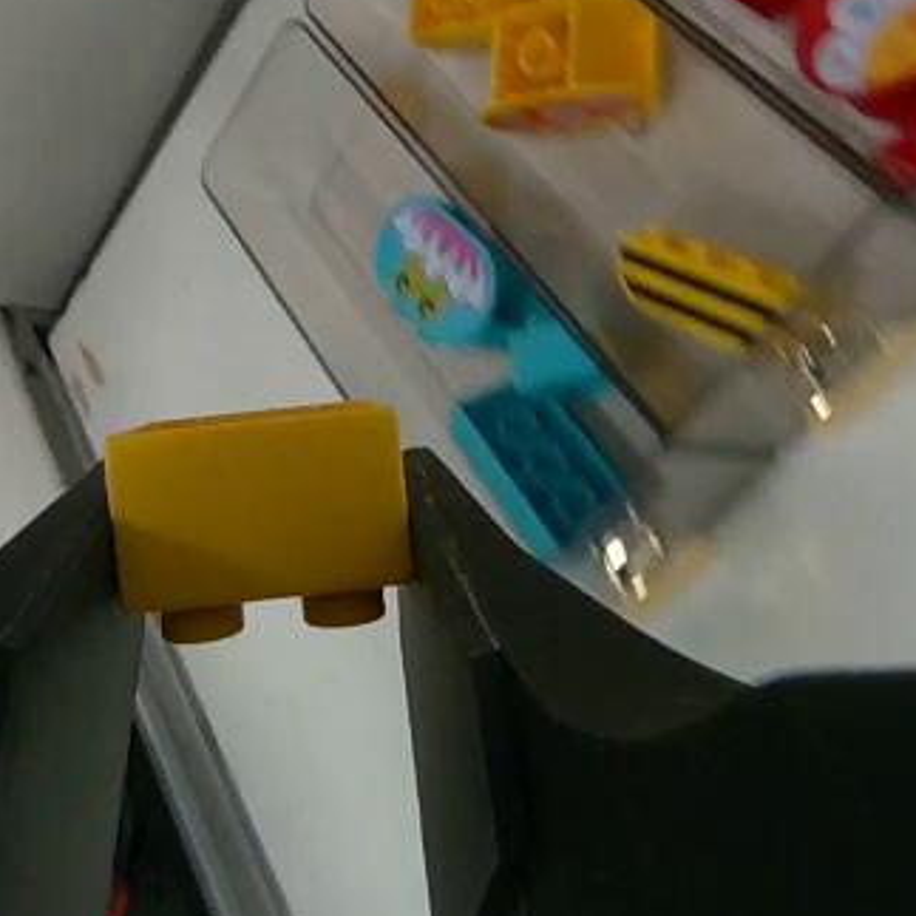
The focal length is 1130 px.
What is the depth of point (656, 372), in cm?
35.5
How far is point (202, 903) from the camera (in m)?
0.484
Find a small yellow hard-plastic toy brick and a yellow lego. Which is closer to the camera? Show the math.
Small yellow hard-plastic toy brick: at (273, 503), depth ≈ 12.0 cm
Yellow lego: at (577, 58), depth ≈ 33.8 cm
Compare the depths: 12.0 < 33.8
Closer to the camera: small yellow hard-plastic toy brick
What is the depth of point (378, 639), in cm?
43.4
